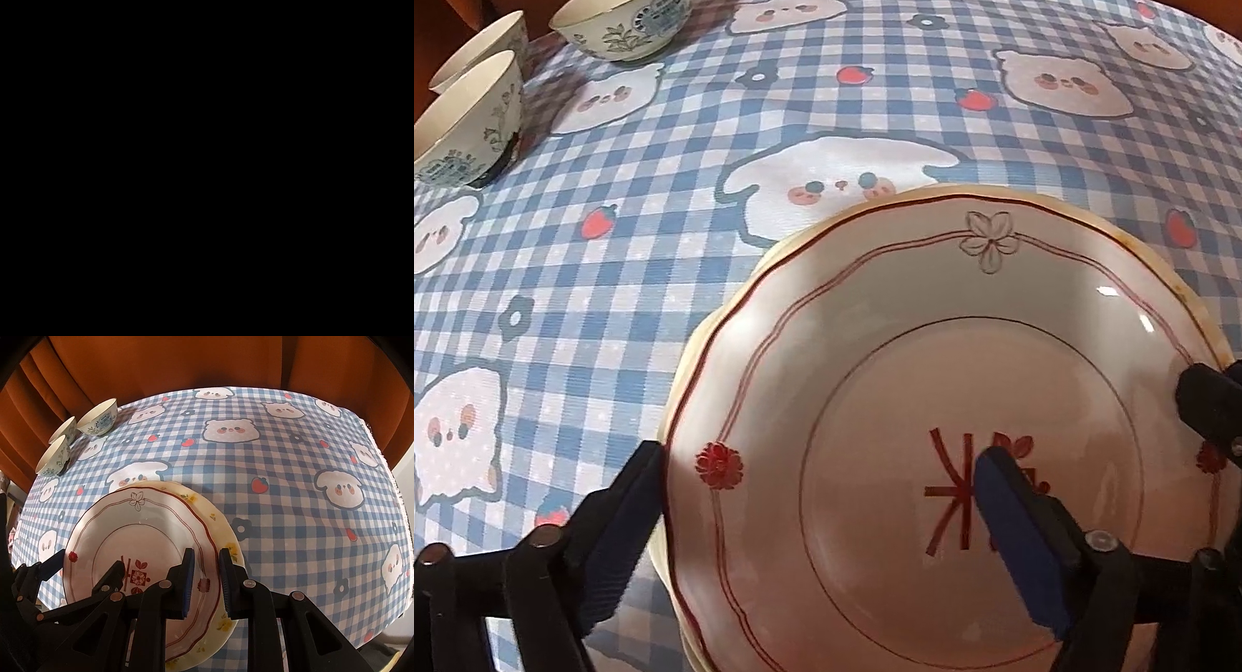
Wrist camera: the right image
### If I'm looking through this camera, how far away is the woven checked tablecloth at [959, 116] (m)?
0.22 meters

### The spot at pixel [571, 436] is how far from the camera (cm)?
17 centimeters

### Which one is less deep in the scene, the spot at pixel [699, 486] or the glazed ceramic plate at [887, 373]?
the spot at pixel [699, 486]

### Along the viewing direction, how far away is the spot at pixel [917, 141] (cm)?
21 centimeters

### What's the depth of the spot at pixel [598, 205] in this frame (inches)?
9 inches

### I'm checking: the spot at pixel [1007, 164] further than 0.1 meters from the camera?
yep

